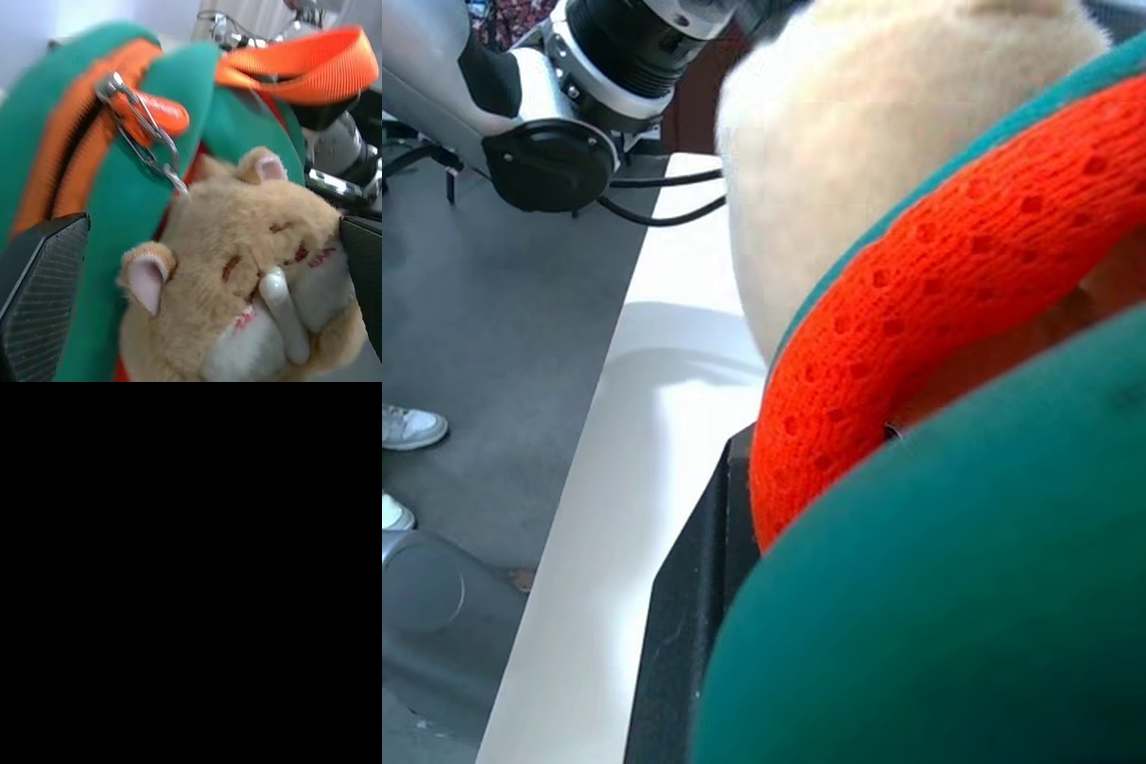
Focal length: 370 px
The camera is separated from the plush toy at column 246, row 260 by 9.8 centimeters.
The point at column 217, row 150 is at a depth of 14.5 centimeters.
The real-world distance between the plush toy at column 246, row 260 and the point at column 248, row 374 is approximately 2.8 centimeters.
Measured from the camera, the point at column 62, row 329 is 8.0 centimeters away.
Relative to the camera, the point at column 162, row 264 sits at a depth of 9.7 centimeters.
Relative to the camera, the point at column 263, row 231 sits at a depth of 10.0 centimeters.
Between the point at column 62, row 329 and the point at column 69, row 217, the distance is 2.7 centimeters.
